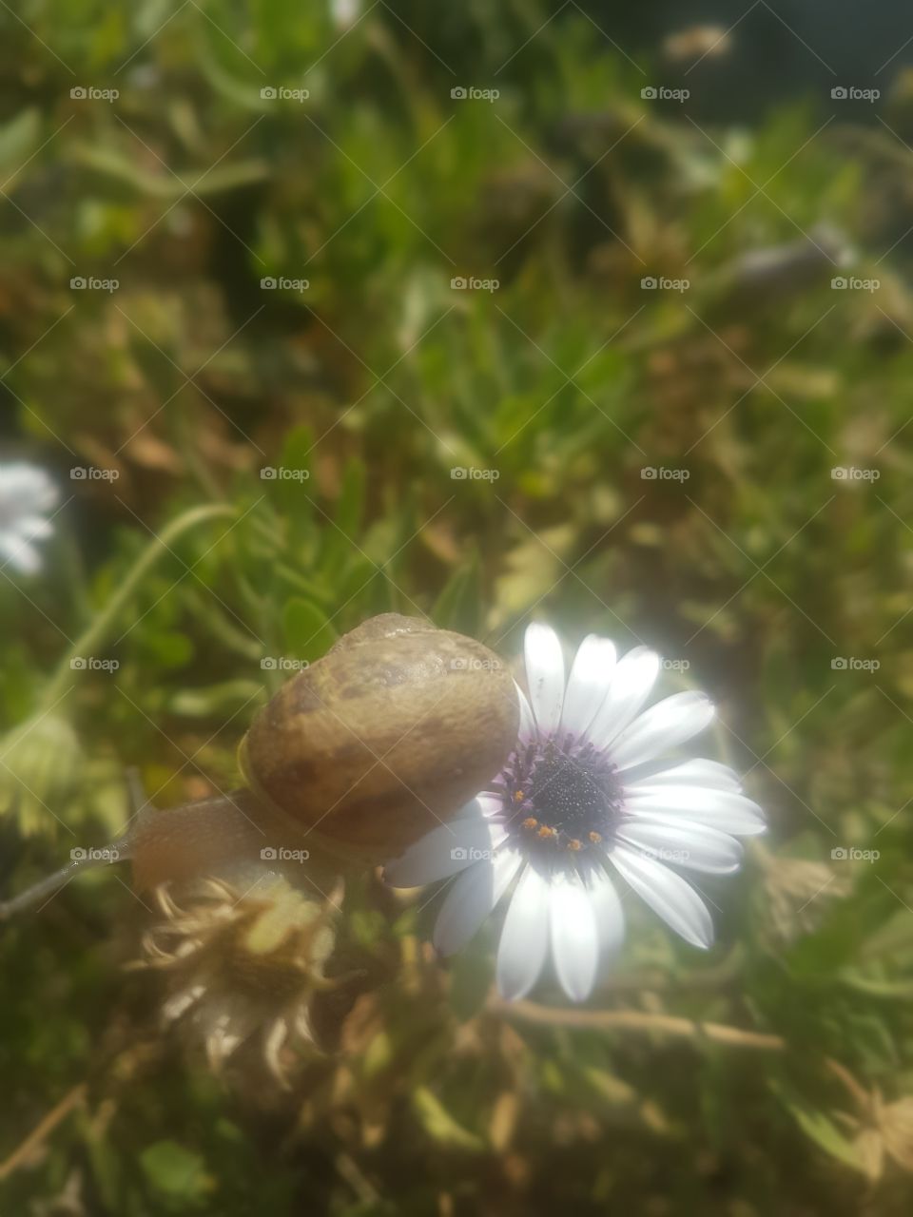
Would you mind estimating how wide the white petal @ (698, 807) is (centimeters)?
0.4 cm
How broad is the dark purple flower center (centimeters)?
1.5 cm
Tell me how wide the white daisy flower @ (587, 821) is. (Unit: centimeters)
4.1 cm
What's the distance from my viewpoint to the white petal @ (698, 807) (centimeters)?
14.8 cm
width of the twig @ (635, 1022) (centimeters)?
0.3 cm
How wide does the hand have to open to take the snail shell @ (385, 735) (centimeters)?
2.8 cm
